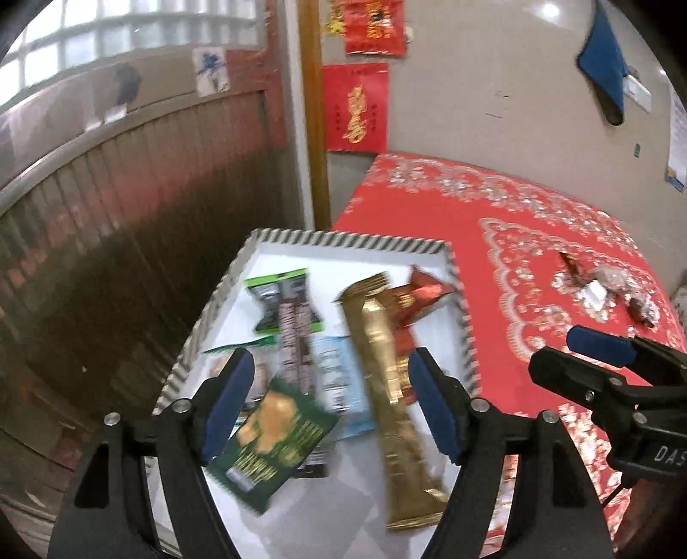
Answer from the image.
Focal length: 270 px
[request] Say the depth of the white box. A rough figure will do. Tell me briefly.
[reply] It's 26 cm away.
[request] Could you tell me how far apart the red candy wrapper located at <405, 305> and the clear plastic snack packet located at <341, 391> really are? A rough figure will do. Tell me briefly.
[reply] Approximately 10 cm.
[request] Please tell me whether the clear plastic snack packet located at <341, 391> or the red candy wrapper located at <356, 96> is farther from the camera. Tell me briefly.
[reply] I'd go with the red candy wrapper.
